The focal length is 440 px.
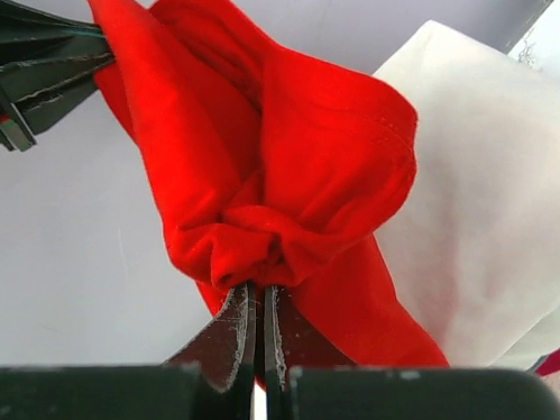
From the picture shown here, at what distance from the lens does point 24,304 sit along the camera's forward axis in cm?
44.9

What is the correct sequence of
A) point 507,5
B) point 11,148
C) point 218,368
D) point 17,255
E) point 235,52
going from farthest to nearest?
point 507,5 > point 17,255 > point 11,148 > point 235,52 > point 218,368

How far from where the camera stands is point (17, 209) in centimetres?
40.4

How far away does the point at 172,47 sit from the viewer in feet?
0.706

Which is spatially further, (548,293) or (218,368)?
(548,293)

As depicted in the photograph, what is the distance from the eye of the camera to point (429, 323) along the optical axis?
0.257 m

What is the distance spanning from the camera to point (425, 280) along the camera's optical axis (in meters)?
0.273

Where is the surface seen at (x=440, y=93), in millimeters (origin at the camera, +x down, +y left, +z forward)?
(-90, -124, 346)

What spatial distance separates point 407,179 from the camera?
0.546 ft

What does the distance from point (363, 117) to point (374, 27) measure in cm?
35.9

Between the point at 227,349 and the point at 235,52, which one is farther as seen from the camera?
the point at 235,52

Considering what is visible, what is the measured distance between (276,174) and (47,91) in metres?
0.159

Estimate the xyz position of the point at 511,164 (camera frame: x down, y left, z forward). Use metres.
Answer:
(-0.029, -0.146, 0.281)

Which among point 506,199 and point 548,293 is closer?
point 548,293

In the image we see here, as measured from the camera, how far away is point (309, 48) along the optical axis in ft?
1.504

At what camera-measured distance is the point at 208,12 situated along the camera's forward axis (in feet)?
0.760

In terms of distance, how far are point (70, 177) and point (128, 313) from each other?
0.184 m

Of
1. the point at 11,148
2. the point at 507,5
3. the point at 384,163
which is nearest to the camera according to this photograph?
the point at 384,163

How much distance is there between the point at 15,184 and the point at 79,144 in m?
0.069

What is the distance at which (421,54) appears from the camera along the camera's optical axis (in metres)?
0.376

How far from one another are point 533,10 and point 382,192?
0.540 m

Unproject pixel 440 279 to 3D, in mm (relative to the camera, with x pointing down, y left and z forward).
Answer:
(42, -98, 268)

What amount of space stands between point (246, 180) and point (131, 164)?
29.6 cm
